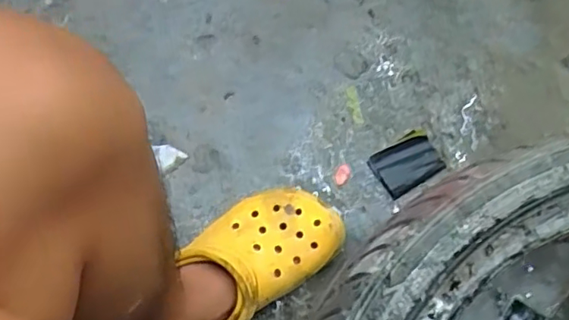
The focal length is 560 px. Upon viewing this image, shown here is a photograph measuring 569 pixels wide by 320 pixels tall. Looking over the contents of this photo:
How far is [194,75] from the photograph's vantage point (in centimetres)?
66.6

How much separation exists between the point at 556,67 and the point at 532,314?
29.2 centimetres

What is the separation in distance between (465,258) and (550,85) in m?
0.373

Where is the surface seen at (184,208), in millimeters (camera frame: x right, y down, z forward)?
(-112, 55, 635)

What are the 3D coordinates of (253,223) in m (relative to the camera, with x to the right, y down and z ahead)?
(-0.032, 0.066, 0.589)

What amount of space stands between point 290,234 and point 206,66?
0.230 m

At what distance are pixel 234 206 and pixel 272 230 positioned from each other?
0.169 feet

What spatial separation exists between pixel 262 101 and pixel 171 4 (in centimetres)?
16.6

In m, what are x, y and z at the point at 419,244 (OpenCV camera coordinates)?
(0.095, 0.060, 0.400)

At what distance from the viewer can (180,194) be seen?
0.638 m

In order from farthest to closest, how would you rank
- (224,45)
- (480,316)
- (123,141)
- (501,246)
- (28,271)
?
(224,45) > (480,316) > (501,246) > (123,141) > (28,271)

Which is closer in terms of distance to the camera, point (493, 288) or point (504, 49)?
point (493, 288)

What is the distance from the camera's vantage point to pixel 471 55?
2.223 ft

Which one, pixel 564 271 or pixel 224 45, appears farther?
pixel 224 45

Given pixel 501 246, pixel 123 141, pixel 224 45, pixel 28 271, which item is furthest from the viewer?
pixel 224 45

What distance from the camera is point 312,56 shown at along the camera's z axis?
672mm

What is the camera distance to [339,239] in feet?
1.915

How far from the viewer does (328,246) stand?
1.902 ft

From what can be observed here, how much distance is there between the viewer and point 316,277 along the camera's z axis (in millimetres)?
626

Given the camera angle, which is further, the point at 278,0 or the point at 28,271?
the point at 278,0

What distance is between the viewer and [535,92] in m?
0.670

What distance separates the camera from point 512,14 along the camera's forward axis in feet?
2.264

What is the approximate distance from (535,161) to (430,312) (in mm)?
135
